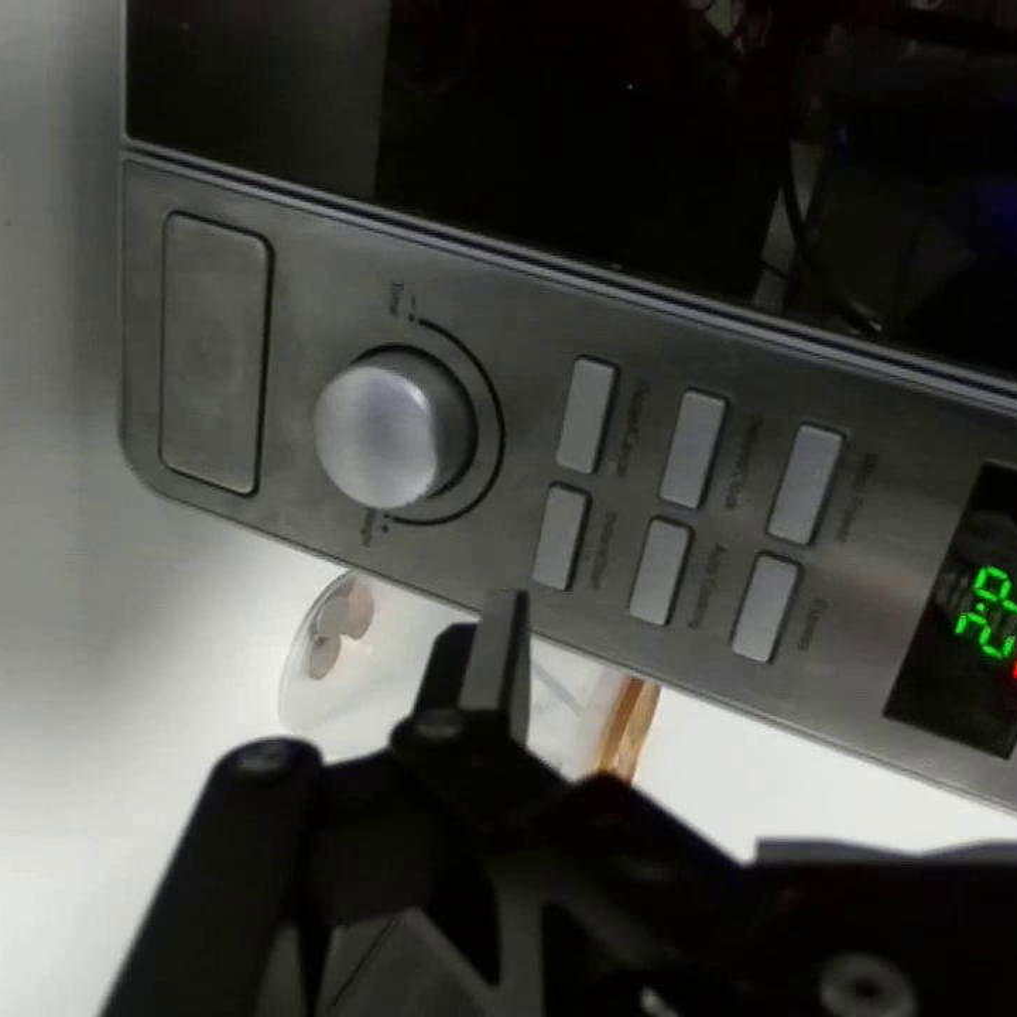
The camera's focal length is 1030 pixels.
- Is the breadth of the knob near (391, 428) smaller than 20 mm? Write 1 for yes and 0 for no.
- 0
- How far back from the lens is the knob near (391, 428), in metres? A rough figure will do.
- ~0.21 m
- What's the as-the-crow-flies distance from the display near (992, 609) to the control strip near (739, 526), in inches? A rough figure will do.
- ~2 in
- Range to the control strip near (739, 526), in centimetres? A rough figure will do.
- ~20 cm
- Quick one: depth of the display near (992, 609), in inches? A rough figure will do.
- ~8 in
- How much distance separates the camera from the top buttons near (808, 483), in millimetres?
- ~194 mm
